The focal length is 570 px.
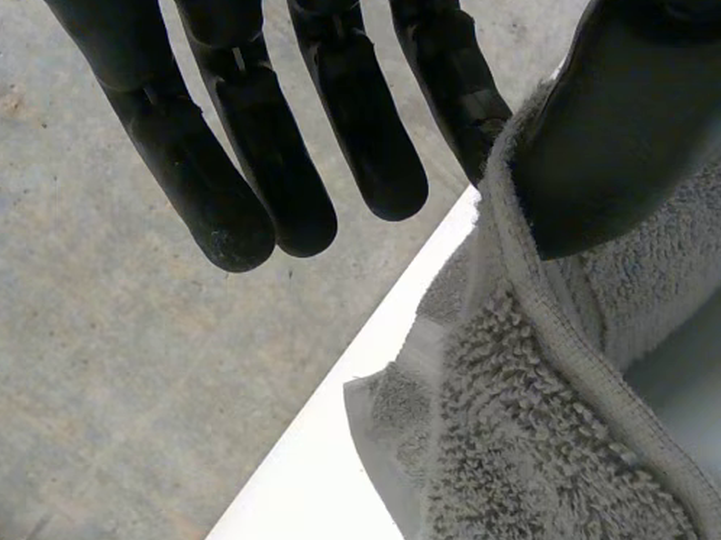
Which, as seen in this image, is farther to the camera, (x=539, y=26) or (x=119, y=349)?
(x=539, y=26)

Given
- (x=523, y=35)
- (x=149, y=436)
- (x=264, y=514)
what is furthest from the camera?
(x=523, y=35)

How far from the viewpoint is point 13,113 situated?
55.4 centimetres

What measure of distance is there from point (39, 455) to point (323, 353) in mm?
286

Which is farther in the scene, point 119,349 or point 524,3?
point 524,3

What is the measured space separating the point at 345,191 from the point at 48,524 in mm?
440

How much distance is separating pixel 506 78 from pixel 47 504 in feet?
2.234

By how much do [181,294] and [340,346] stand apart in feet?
0.580

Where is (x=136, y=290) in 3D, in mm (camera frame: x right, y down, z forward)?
(-222, 20, 582)

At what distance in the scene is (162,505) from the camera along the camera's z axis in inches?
23.09

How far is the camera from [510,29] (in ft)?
2.300

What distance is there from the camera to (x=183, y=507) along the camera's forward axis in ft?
1.941

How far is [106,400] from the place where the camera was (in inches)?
22.58

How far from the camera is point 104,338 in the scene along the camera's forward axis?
57.3 centimetres

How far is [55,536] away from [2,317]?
21.4 cm

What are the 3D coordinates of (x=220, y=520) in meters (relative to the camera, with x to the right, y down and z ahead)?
(-0.141, 0.254, 0.587)

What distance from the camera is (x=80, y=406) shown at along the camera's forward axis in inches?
22.33

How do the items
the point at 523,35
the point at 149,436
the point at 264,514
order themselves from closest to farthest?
the point at 264,514, the point at 149,436, the point at 523,35

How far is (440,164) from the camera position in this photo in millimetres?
673

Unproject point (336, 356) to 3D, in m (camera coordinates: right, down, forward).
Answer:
(-0.026, 0.096, 0.634)

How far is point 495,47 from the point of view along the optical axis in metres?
0.695

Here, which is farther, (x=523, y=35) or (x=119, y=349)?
(x=523, y=35)

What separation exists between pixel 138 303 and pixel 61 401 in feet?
0.378
